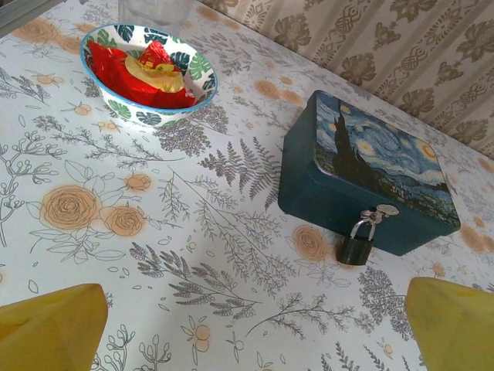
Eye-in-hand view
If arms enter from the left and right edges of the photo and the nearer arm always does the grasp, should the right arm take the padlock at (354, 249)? Yes
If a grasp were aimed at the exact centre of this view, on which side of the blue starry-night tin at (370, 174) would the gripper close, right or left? Left
